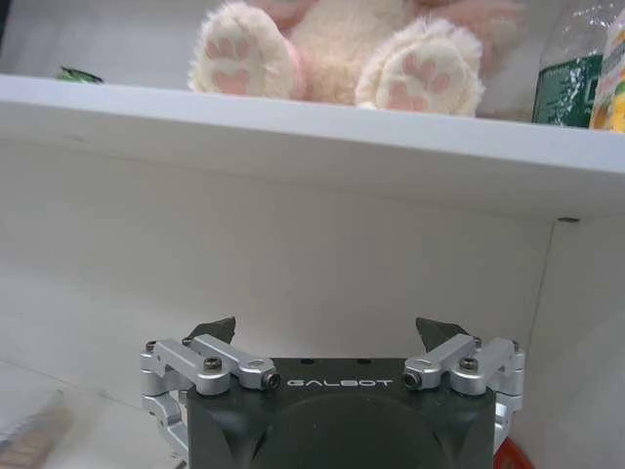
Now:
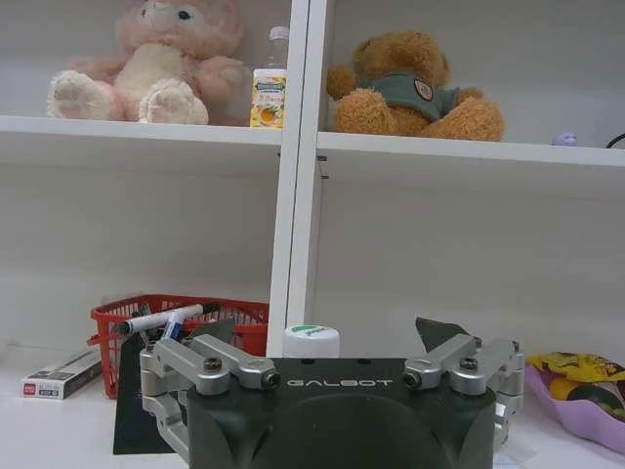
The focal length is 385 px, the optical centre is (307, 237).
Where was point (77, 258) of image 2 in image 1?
[190, 296]
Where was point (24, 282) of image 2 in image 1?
[122, 317]
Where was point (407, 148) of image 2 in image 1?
out of view
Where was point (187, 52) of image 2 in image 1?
out of view
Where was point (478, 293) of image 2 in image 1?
out of view
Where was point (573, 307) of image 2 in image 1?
out of view
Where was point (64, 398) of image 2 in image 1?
out of view
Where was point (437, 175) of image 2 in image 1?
out of view
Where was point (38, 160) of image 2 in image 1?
[156, 158]
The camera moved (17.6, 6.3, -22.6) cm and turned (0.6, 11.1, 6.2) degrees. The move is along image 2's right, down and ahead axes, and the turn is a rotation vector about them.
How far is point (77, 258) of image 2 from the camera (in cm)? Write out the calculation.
In image 1: (190, 296)
Lens distortion: small
With the camera's turn undone = (190, 296) rotated by (-0.6, -11.1, -6.2) degrees = (110, 323)
Parallax in y = 323 - 258 = 65 px
Pixels from centre = 323 - 237 = 86 px
Depth = (focal length * move down - pixels from centre * move ahead) / parallax = (385 * 6.3 - 86 * (-22.6)) / 65 = (2425.5 - (-1943.6)) / 65 = 4369.1 / 65 = 67.2 cm
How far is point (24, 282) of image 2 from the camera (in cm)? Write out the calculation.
In image 1: (122, 317)
Lens distortion: small
With the camera's turn undone = (122, 317) rotated by (-0.6, -11.1, -6.2) degrees = (31, 358)
Parallax in y = 358 - 282 = 76 px
Pixels from centre = 358 - 237 = 121 px
Depth = (focal length * move down - pixels from centre * move ahead) / parallax = (385 * 6.3 - 121 * (-22.6)) / 76 = (2425.5 - (-2734.6)) / 76 = 5160.1 / 76 = 67.9 cm
